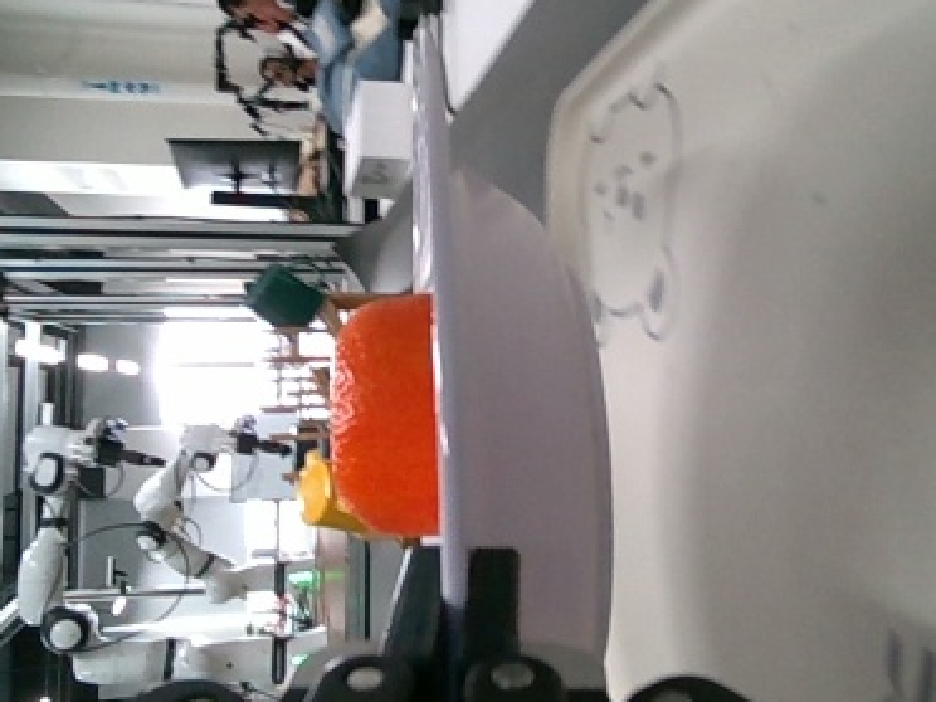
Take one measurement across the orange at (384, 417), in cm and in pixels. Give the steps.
Real span: about 5.7 cm
Opposite edges: (384, 298), (384, 532)
Apparent span = 532 - 298 = 234 px
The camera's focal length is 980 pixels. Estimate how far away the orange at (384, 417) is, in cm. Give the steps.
Depth = focal length * real span / apparent span = 980 * 5.7 / 234 = 23.9 cm
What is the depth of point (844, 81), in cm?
23.7
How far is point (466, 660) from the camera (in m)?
0.129
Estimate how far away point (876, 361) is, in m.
0.220
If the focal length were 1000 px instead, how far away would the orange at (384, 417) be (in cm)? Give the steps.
Depth = focal length * real span / apparent span = 1000 * 5.7 / 234 = 24.4 cm
